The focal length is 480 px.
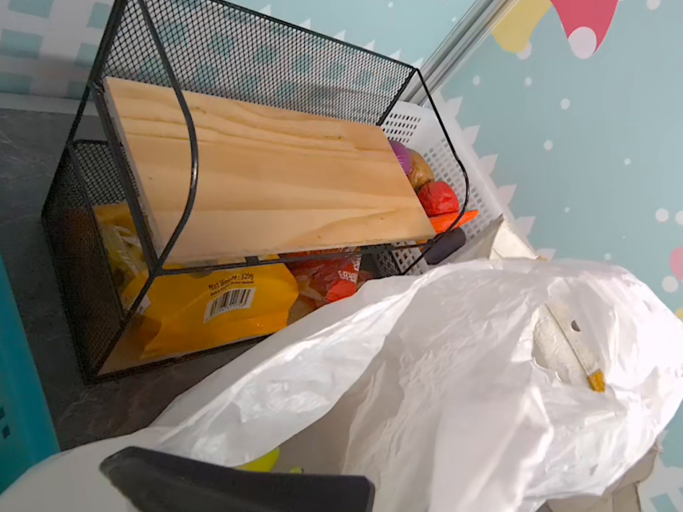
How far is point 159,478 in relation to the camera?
0.154m

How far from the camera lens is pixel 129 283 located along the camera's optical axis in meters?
0.413

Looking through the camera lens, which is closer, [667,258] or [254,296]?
[254,296]

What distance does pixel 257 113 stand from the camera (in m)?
0.478

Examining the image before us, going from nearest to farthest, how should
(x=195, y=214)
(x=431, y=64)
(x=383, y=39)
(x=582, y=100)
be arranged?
(x=195, y=214), (x=582, y=100), (x=383, y=39), (x=431, y=64)

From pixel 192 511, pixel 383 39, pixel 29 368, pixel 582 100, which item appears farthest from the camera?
pixel 383 39

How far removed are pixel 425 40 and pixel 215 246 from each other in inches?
22.23

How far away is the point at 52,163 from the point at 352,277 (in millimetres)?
305

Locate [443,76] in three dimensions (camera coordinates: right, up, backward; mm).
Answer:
(183, 300, -833)

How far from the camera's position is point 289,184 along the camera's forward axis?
45.3cm

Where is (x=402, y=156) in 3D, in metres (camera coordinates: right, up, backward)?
(0.103, 0.151, -0.777)

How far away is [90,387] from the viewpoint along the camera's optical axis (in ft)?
1.510

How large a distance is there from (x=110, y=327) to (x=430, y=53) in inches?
25.02

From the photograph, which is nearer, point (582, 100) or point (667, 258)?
point (667, 258)

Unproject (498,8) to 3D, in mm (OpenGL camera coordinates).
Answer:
(252, 376, -732)

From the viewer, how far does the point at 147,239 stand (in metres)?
0.361

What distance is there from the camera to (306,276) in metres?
0.498

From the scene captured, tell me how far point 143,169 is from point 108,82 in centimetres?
7.4

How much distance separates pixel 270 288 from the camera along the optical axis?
0.473m

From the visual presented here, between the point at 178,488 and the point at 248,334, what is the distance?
0.351 m

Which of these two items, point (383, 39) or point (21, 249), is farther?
point (383, 39)

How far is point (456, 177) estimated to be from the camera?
2.720ft

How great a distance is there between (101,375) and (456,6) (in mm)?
656
